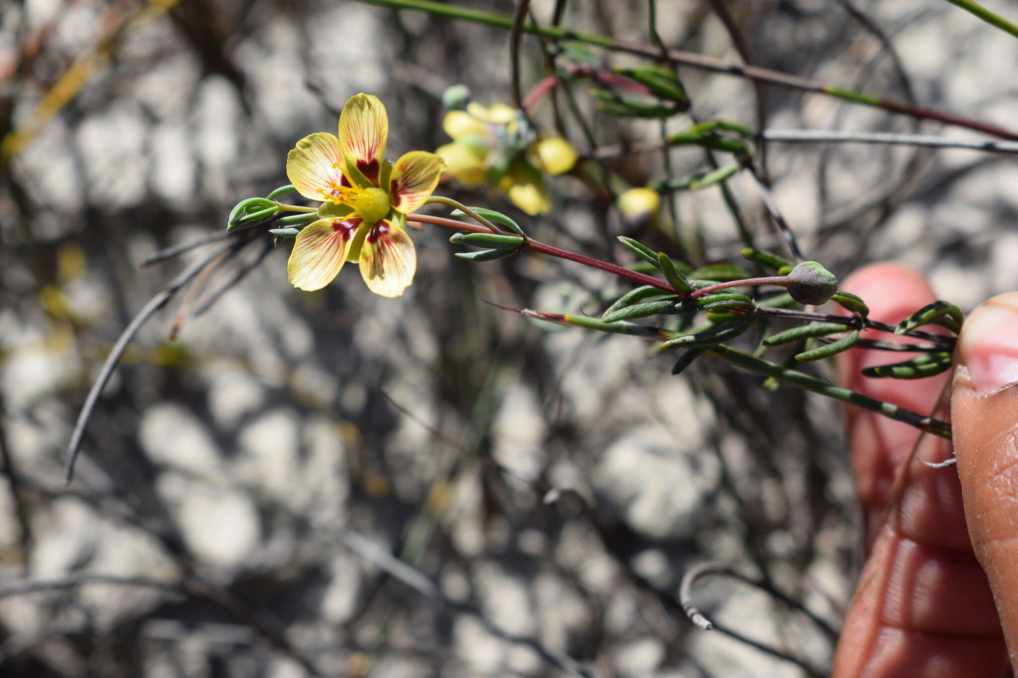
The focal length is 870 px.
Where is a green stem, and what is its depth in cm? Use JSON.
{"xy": [830, 390], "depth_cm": 8.5}
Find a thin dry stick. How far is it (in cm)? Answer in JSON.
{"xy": [123, 346], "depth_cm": 9.5}
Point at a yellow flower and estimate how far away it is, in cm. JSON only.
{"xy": [357, 201], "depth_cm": 8.1}
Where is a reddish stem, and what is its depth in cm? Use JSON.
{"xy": [553, 252], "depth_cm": 7.5}
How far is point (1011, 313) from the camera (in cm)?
9.8
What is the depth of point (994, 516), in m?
0.099
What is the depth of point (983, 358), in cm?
9.8
